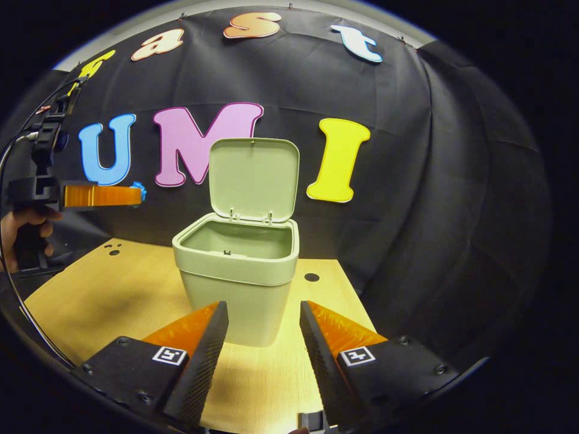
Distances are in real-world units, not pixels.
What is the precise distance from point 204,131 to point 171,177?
0.200 metres

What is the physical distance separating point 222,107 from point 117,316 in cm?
75.0

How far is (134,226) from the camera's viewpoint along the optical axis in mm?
617

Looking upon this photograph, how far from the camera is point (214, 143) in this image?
0.359 metres

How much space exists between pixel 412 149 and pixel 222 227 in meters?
0.662

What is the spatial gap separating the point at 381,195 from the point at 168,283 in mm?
794

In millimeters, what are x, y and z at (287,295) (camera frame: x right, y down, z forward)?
(0, 144, 290)

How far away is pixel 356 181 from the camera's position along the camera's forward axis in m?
0.588

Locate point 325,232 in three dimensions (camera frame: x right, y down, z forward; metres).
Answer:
(0.131, 0.065, 0.691)

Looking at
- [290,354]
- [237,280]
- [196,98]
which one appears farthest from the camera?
[196,98]

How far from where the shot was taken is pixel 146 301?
1.318 feet

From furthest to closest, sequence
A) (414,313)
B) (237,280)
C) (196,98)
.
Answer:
(414,313), (196,98), (237,280)

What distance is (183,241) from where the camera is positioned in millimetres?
292

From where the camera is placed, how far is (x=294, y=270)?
0.889ft

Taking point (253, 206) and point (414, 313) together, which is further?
point (414, 313)

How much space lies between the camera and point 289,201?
411 mm

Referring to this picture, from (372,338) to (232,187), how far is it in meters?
0.397

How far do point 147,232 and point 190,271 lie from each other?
0.582 meters

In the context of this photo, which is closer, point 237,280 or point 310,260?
point 237,280

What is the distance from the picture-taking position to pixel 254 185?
401 millimetres

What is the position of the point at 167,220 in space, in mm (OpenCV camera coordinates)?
(-449, 11, 616)

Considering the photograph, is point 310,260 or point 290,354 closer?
point 290,354

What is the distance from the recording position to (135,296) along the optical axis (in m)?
0.402
